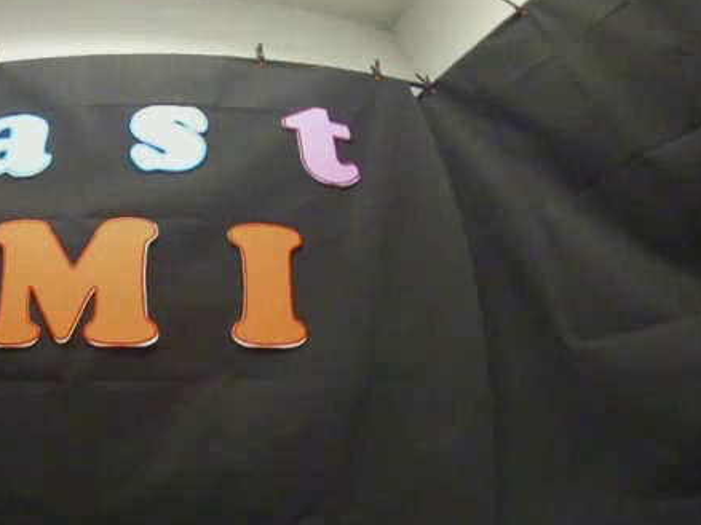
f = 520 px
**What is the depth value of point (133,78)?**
Approximately 1285 mm.

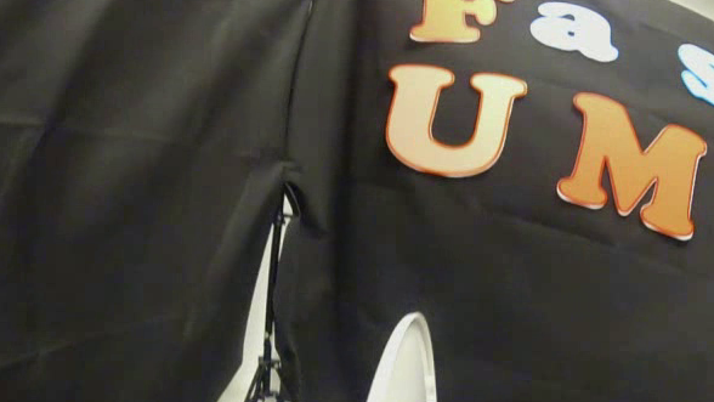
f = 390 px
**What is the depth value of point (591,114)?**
Approximately 826 mm.

